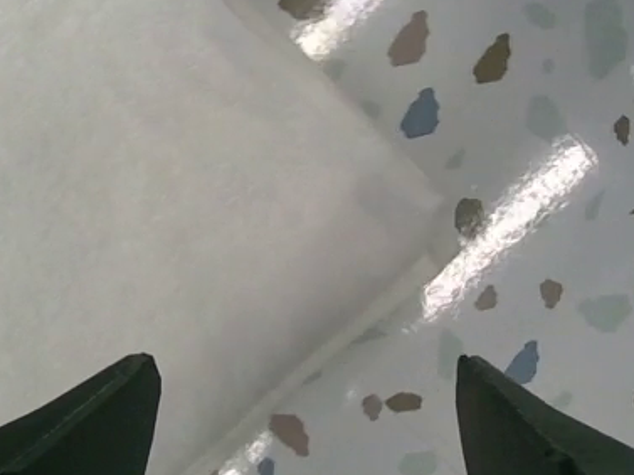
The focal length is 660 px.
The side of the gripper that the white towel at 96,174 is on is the left.
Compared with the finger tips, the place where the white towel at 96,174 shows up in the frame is higher.
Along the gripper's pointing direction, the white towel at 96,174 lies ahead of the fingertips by 10.4 cm.
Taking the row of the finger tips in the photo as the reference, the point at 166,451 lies below it.
